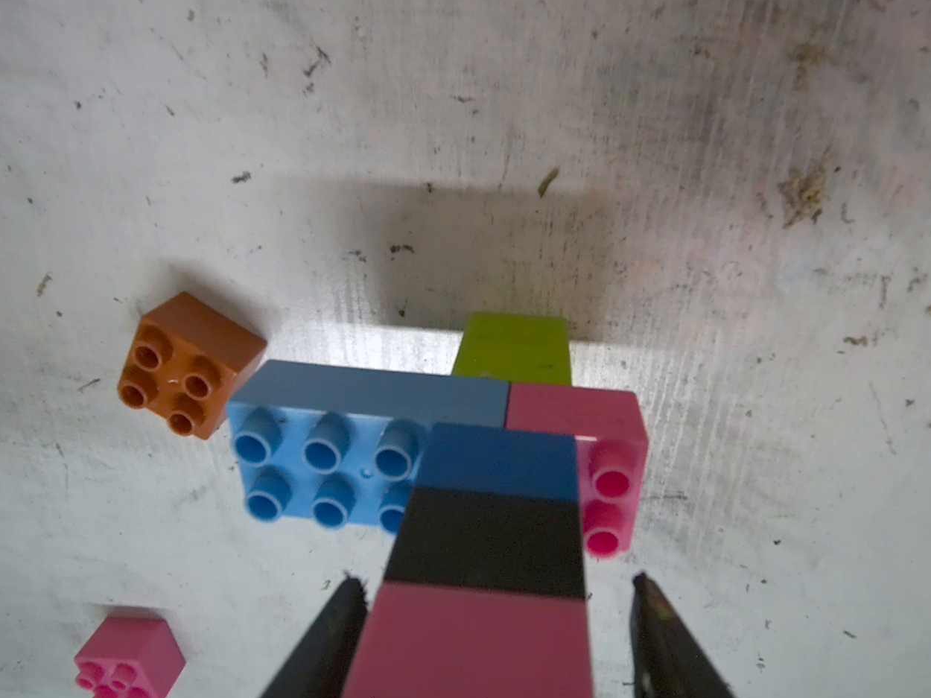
The forward offset of the pink brick seen at 127,659 from the gripper's fingertips along the gripper's pointing direction is 7.0 cm.
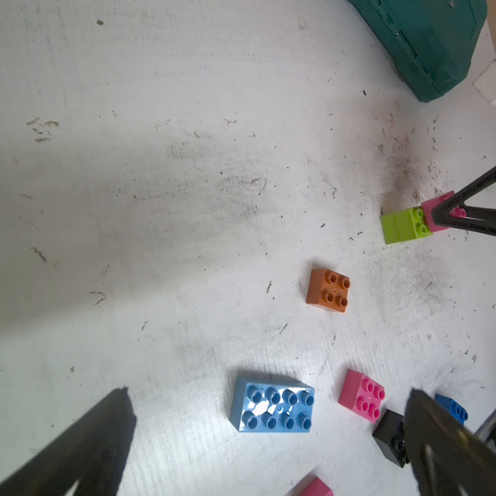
The forward offset of the pink lego brick seen at 362,397 from the gripper's fingertips along the gripper's pointing direction is 10.6 cm.
